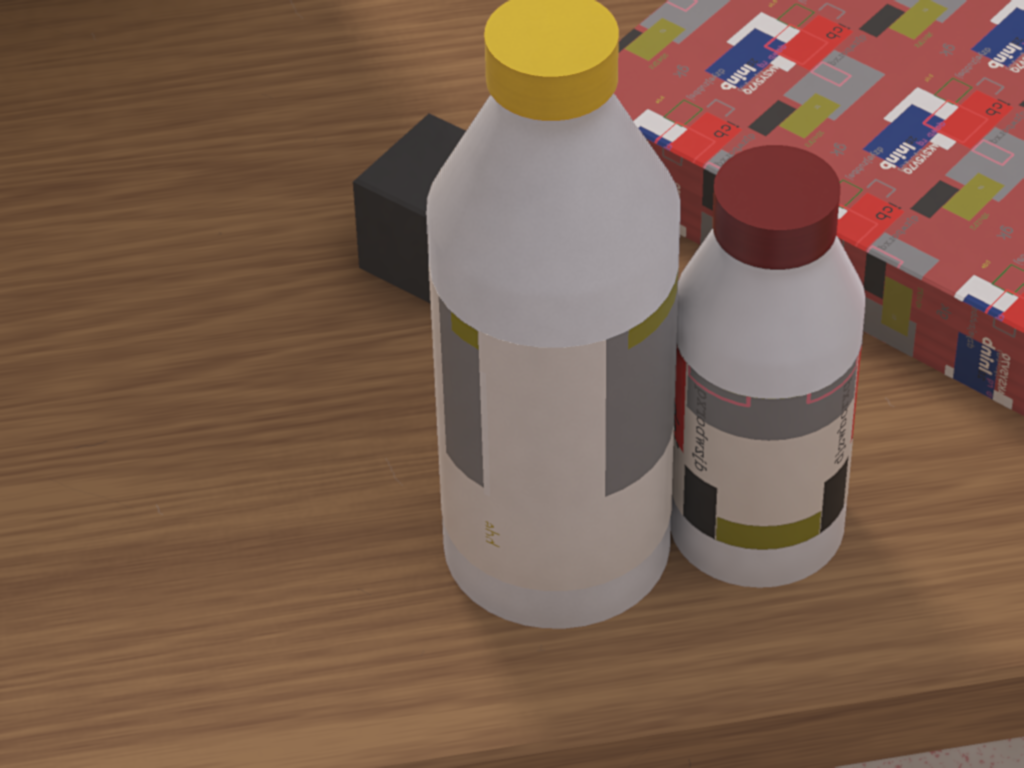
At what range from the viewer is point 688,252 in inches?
34.44

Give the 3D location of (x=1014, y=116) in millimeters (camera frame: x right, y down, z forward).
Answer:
(144, -77, 866)

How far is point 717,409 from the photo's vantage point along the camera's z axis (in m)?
0.744

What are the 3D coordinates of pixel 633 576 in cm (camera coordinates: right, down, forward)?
(3.1, 4.9, 77.5)

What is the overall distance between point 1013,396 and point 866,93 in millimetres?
106

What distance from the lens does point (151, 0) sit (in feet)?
3.148

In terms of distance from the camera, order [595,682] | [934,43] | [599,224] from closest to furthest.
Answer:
1. [599,224]
2. [595,682]
3. [934,43]

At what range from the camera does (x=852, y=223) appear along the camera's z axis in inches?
32.91

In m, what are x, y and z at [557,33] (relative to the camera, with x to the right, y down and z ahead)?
(0.010, -0.078, 0.674)

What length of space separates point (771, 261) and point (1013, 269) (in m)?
0.132

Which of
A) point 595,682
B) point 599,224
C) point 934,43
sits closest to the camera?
point 599,224

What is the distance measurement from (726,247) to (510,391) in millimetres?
62

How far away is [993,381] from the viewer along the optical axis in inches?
32.53

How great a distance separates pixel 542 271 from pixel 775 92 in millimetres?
206

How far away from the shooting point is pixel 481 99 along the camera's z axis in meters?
0.923

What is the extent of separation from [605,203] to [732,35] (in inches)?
8.63

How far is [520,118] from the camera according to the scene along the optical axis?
67.9 centimetres

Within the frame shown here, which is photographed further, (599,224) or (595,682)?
(595,682)

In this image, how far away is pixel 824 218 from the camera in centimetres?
70.9

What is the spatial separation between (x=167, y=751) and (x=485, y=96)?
0.260 m

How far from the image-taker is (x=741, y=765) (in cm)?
77.3

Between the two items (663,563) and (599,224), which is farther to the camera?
(663,563)
